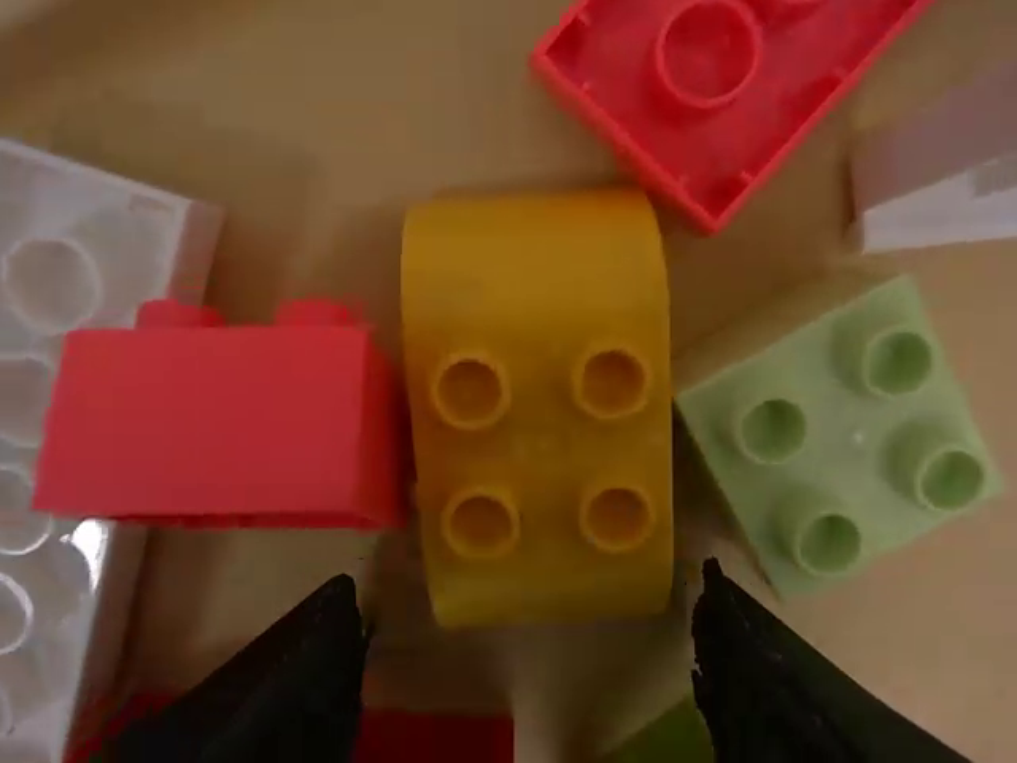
How much length does the yellow block at (547, 414) have?
About 5.7 centimeters.
From this photo, how wide is the yellow block at (547, 414)?
About 3.1 centimeters across.
Tell me how far into the scene the red block at (223, 426) sits, measured from the camera.
That's 6.6 centimeters.
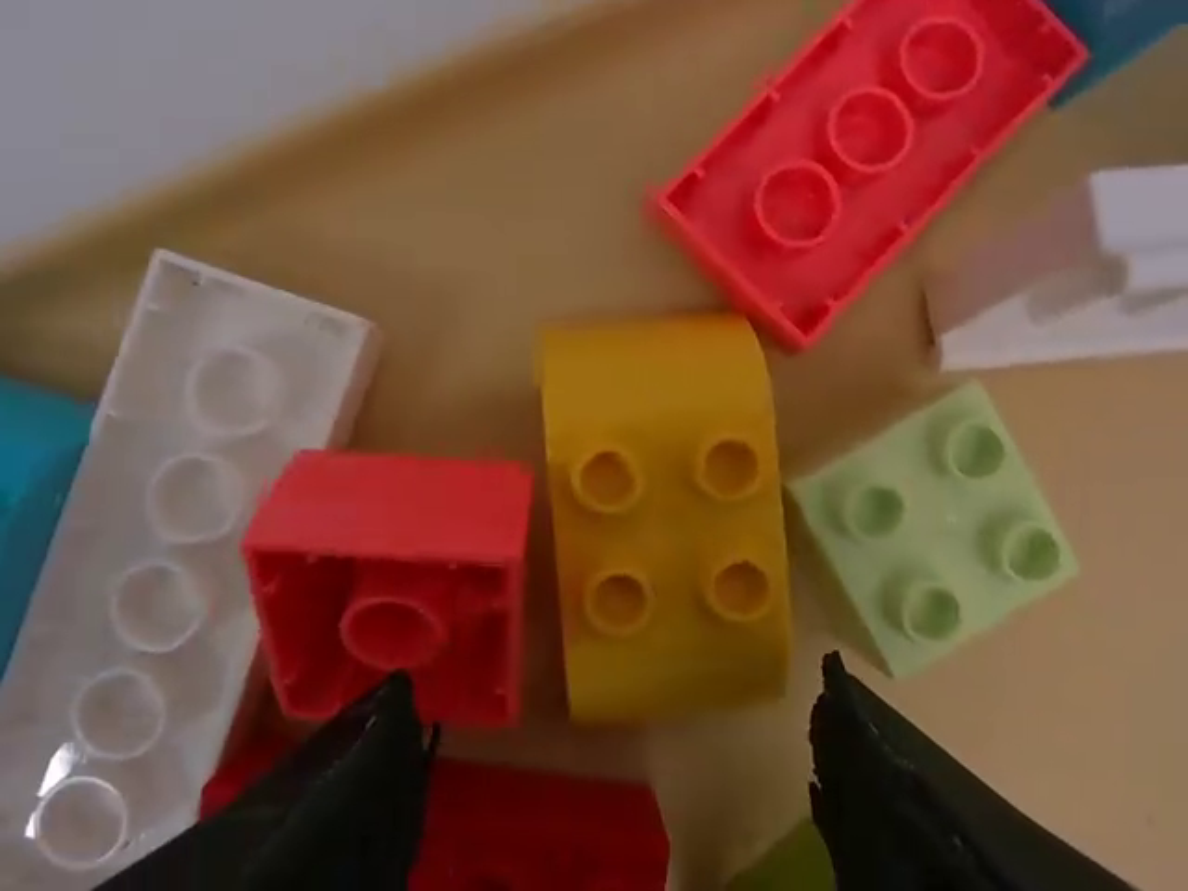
From this photo, how wide is the yellow curved block at (669, 522)?
About 3.1 centimeters across.
Tell me how far into the scene the red block at (392, 585) sits, measured from the camera.
That's 8.6 centimeters.
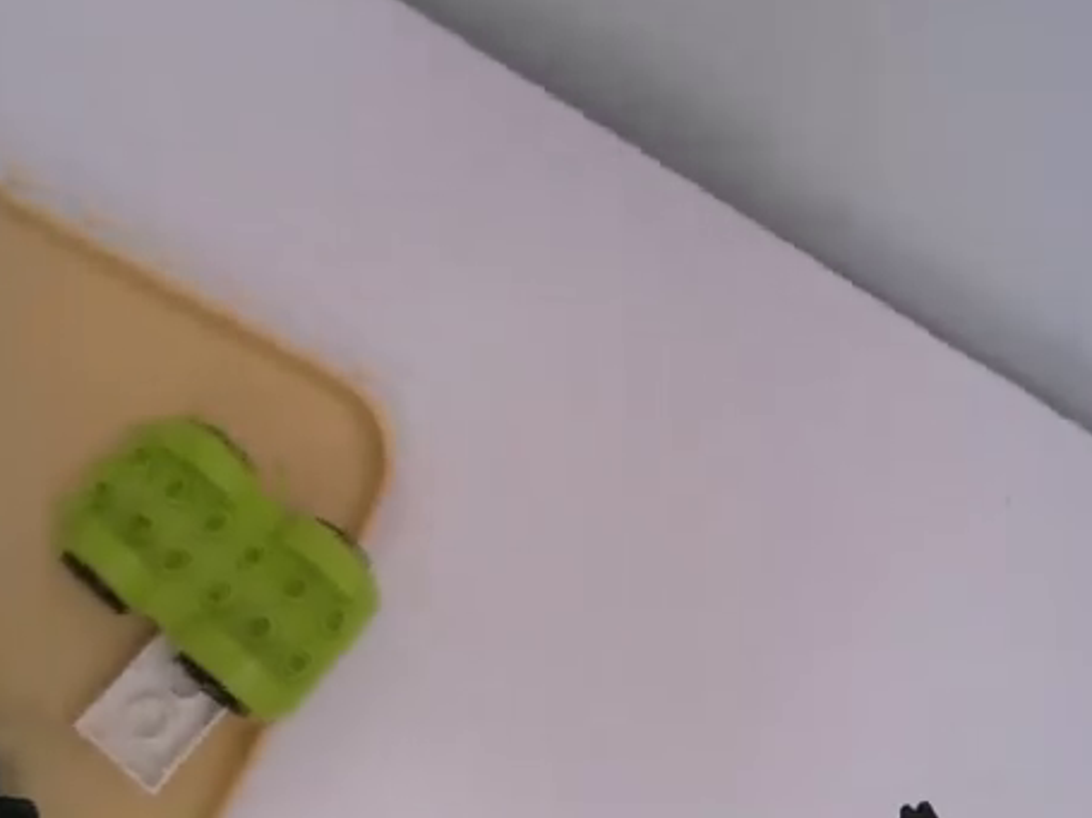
From this photo, how wide is the green car?
About 5.2 centimeters across.
Tell me how far into the scene the small white block sits, measured from the camera.
That's 29.2 centimeters.
